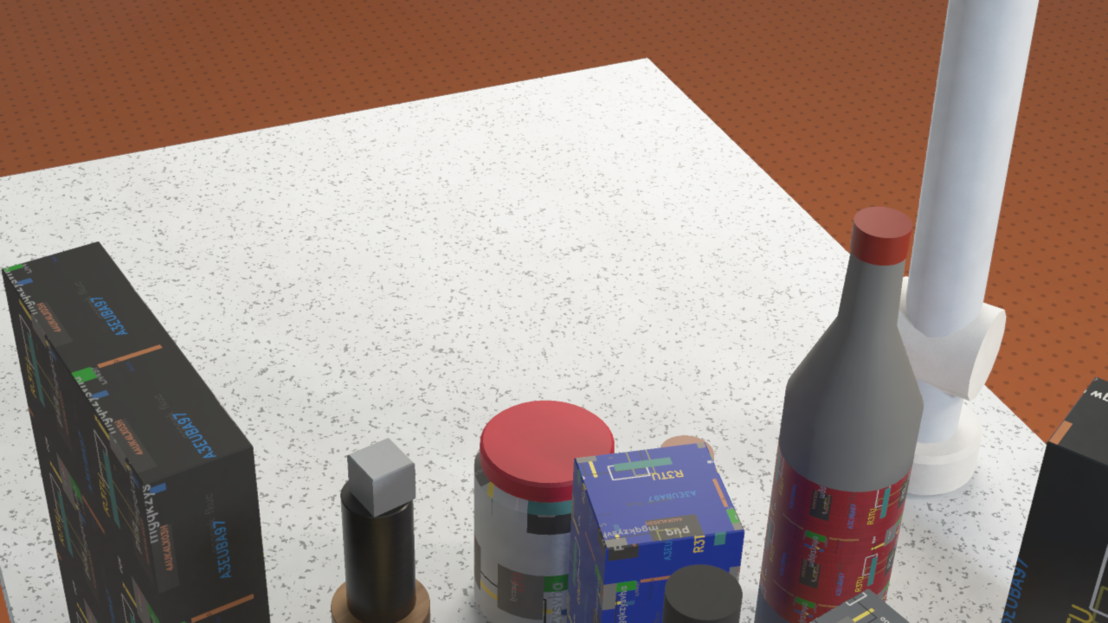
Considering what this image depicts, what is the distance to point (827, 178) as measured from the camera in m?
3.132

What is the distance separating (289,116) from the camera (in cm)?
326.6

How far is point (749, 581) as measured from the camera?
109.0 cm

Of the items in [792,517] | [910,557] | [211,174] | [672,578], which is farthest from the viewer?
[211,174]

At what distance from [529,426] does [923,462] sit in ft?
0.965

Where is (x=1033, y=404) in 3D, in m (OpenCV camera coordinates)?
(0.732, 0.142, 2.604)

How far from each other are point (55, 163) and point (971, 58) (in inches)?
95.39

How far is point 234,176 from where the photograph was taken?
58.06 inches

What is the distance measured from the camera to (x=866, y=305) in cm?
88.9

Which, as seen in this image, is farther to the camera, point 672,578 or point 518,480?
point 518,480

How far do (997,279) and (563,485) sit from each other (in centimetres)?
205.2

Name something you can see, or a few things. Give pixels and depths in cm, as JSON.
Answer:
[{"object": "bottle", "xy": [845, 441], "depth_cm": 91.4}, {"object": "jar", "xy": [529, 507], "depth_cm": 97.9}]

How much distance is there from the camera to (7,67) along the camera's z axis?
3.394 metres

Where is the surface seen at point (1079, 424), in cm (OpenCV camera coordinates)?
(27.8, 6.0, 90.1)

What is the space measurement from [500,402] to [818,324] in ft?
0.871

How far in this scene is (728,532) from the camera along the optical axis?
2.698ft

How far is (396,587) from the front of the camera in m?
0.957

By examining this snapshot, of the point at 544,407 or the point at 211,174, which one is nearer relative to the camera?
the point at 544,407
